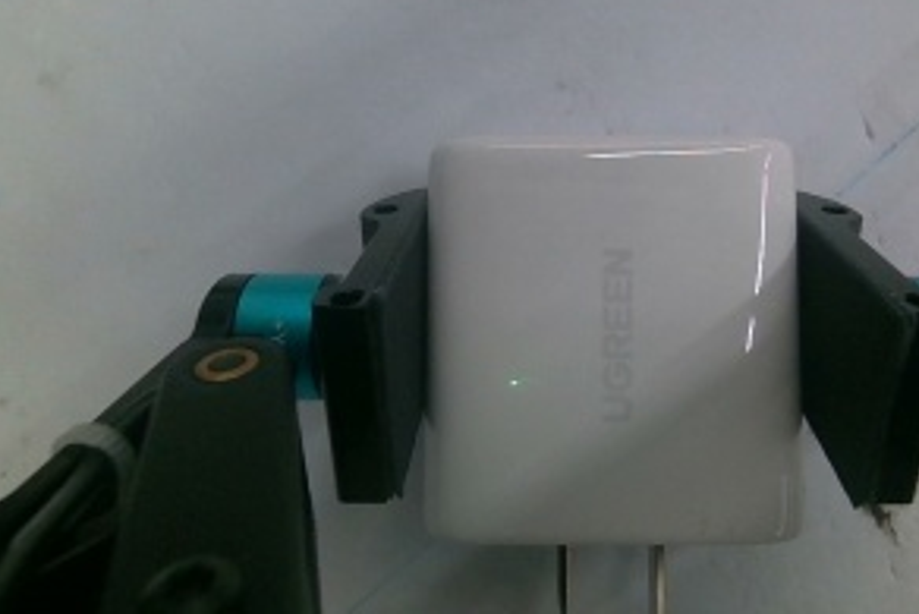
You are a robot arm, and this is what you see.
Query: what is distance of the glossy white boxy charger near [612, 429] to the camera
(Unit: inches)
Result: Estimated at 3.2 in.
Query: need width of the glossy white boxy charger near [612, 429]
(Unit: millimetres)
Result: The glossy white boxy charger near [612, 429]: about 44 mm.
